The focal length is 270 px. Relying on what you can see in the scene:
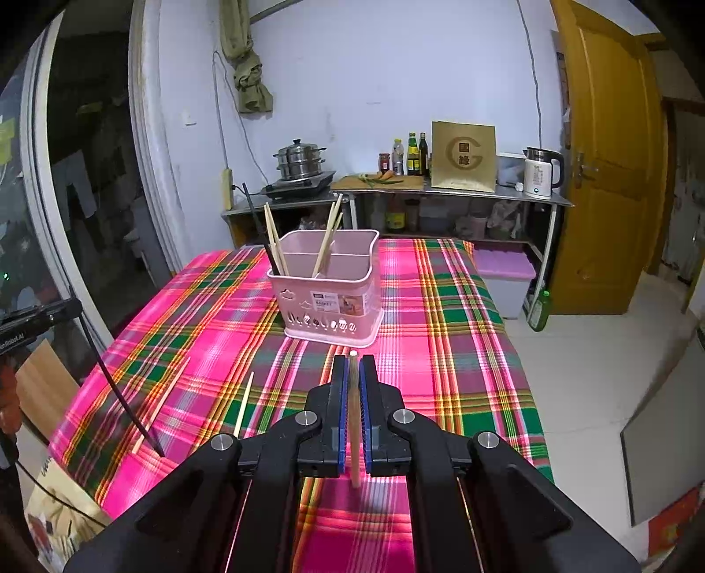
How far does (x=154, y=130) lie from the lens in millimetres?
847

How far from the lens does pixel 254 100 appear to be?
4.263 feet

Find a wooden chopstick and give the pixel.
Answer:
(354, 423)

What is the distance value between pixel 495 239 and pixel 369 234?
1.312 metres

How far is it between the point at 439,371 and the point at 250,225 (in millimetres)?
1512

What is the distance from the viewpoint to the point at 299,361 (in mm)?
370

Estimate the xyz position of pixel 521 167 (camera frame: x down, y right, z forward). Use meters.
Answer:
(-0.675, 0.895, 1.102)

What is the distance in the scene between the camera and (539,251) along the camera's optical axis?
122.4 centimetres

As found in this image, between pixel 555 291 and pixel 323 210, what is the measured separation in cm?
138.6

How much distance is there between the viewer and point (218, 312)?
493mm

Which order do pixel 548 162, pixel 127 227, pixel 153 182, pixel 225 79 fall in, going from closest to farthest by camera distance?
pixel 548 162 → pixel 153 182 → pixel 225 79 → pixel 127 227

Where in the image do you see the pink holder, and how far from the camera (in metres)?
(328, 287), 0.341 metres

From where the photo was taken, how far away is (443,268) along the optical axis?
0.544 m

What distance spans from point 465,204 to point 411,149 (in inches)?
17.56

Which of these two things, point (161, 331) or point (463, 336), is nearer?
point (463, 336)

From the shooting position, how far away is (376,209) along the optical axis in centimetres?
153.1

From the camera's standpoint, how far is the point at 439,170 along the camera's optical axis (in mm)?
1076

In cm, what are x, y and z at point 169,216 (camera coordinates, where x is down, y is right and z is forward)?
(-39.3, -89.7, 108.4)

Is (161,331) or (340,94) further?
(340,94)
